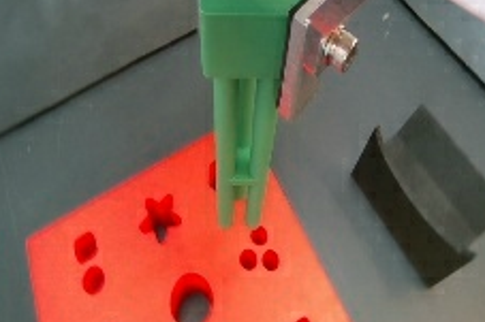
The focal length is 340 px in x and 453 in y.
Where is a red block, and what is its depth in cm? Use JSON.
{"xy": [122, 269], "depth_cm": 29.3}
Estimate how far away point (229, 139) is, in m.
0.185
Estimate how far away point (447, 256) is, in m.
0.304
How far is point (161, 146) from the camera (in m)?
0.405
